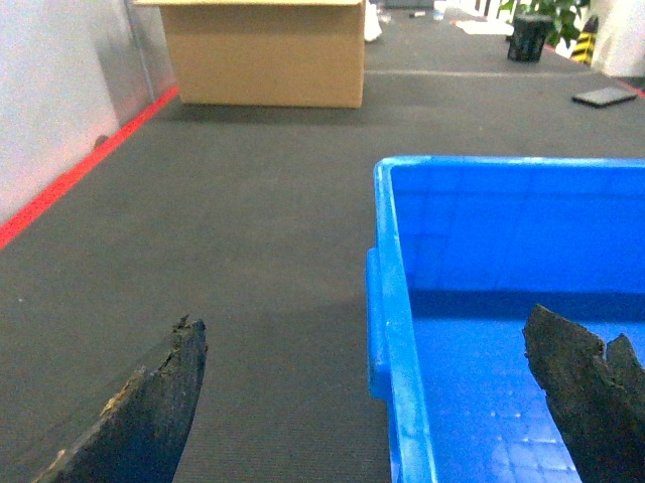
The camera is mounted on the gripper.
To line up with the box at [485, 238], the gripper must shift right.
The gripper's remaining advance to be level with the box at [485, 238] is 0.283 m.
